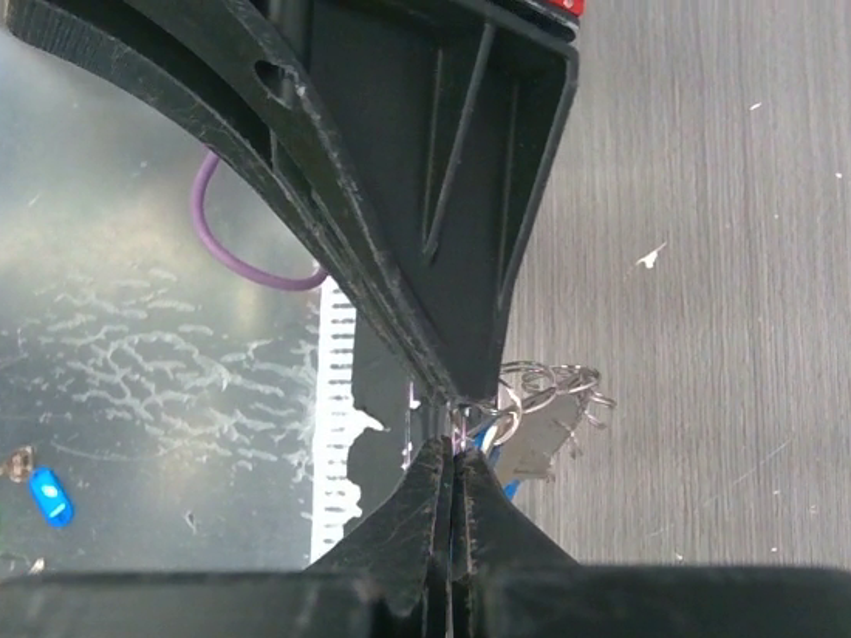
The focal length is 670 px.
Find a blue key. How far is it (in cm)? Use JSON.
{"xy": [53, 502], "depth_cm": 50.4}
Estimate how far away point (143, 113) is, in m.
0.528
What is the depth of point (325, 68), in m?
0.120
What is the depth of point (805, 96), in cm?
43.0
